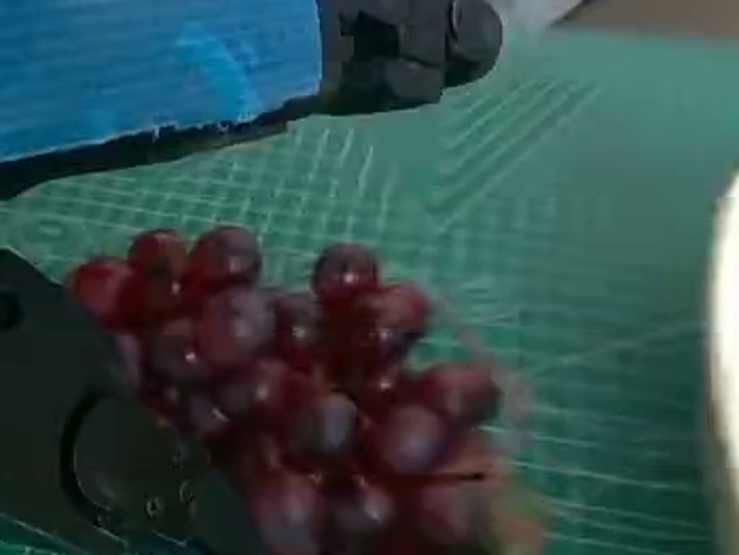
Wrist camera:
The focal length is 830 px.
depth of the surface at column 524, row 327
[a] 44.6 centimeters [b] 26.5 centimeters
b
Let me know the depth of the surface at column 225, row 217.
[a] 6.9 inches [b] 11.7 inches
b
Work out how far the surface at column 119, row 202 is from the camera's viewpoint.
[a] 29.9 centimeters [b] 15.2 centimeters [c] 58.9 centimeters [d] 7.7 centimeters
a
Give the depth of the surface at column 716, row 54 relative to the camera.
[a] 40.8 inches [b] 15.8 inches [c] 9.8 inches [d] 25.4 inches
b
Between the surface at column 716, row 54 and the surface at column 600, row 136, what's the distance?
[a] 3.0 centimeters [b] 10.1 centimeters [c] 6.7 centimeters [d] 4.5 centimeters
b
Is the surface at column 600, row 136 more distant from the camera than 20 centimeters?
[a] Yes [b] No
a
